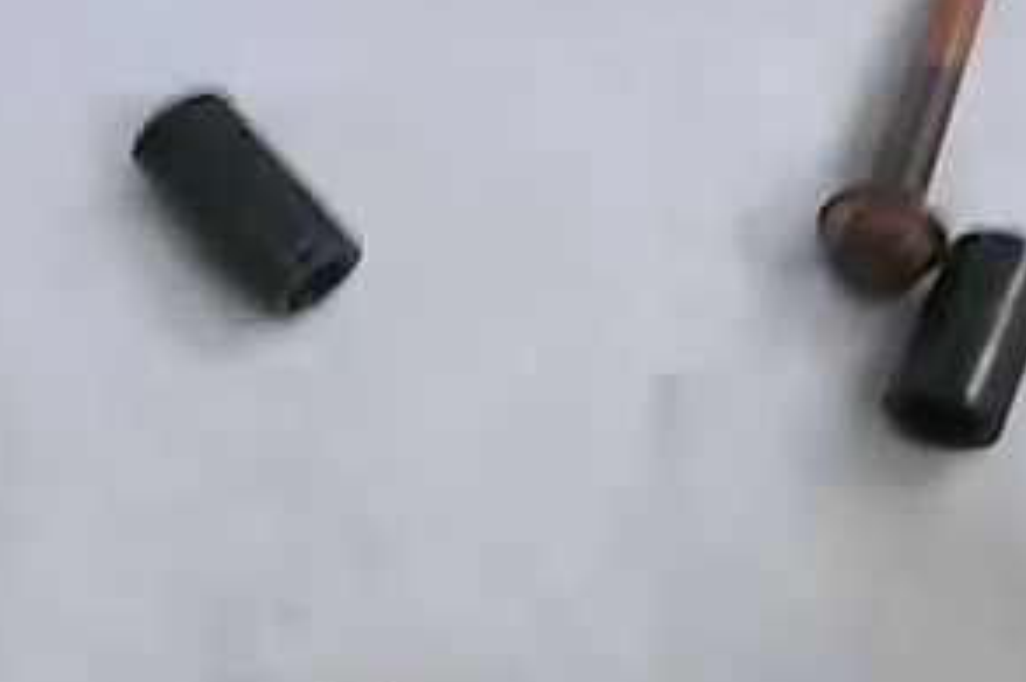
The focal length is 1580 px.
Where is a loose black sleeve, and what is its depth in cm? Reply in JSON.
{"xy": [243, 201], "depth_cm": 23.0}
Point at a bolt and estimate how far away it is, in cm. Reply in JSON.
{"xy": [912, 131], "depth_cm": 25.8}
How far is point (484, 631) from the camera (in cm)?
22.5
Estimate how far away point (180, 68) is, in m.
0.255
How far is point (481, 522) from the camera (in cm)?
23.1
